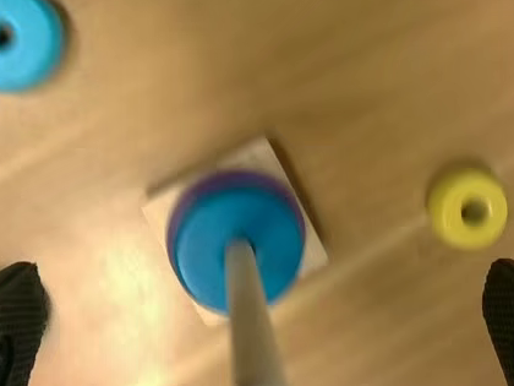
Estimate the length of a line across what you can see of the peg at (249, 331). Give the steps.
True size ≈ 1.3 cm
Edge pixels: (230, 334), (273, 329)
Size in the image = sqrt((273 - 230)^2 + (334 - 329)^2) = 43 px
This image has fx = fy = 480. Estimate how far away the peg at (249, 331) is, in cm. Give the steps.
Distance from the camera = focal length * true size / size in the image = 480 * 1.3 / 43 = 14.5 cm
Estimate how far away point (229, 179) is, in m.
0.257
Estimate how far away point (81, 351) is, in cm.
29.4
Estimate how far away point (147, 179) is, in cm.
29.4
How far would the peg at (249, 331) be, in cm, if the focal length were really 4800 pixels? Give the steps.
Distance from the camera = focal length * true size / size in the image = 4800 * 1.3 / 43 = 145.1 cm
